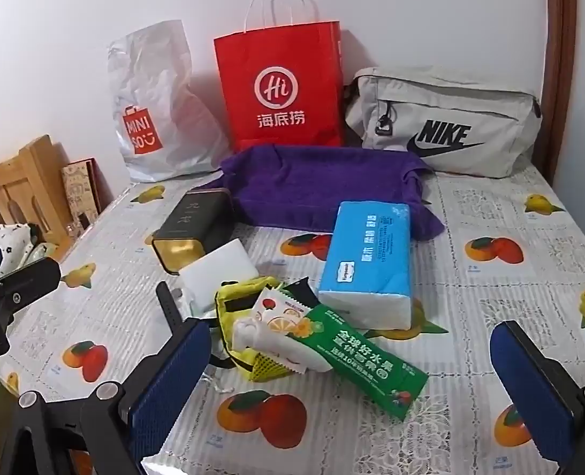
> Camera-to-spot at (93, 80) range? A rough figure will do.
751 mm
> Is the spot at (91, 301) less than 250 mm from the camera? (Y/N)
N
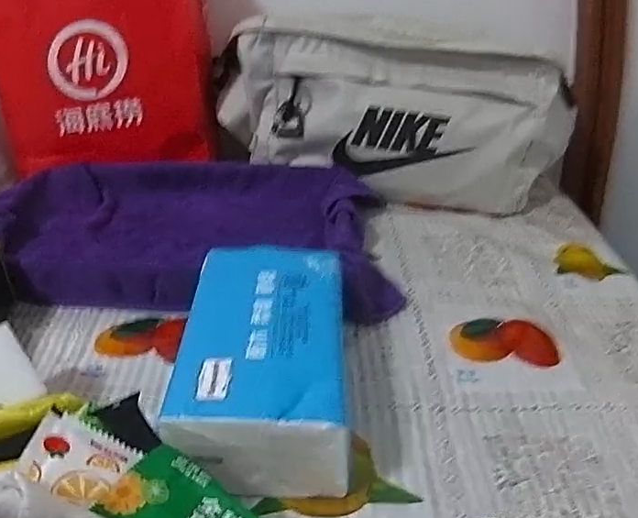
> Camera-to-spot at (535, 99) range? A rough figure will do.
545 mm
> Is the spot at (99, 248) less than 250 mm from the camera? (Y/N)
N
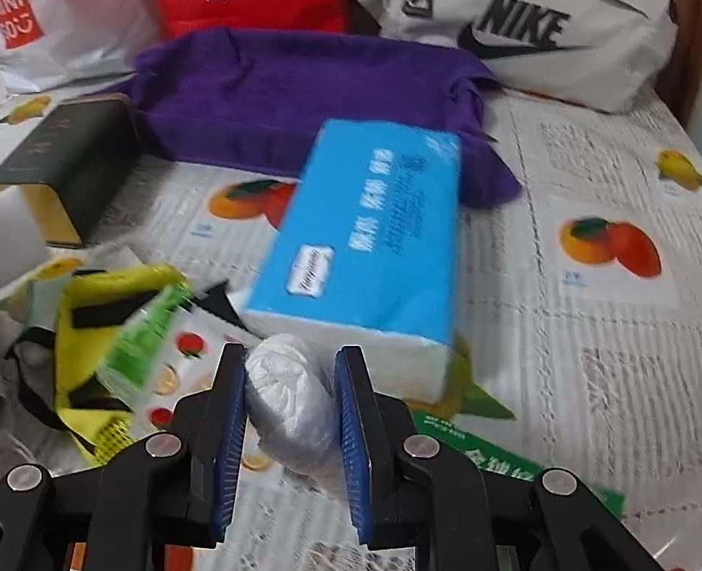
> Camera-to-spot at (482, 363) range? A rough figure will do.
232 mm
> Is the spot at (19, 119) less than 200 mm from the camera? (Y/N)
N
